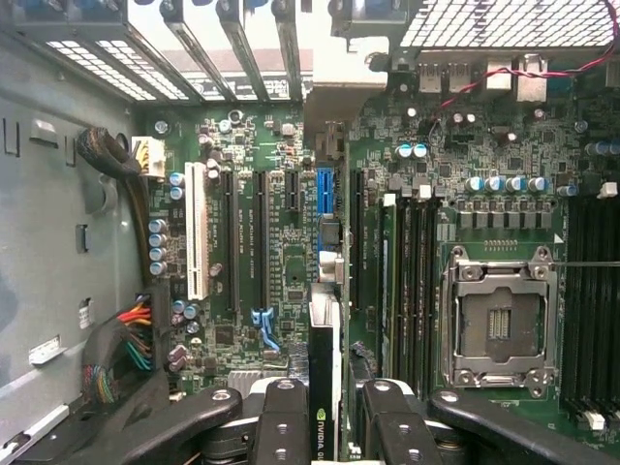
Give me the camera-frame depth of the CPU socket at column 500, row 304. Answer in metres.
around 0.249m
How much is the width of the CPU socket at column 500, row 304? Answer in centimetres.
around 7.6cm
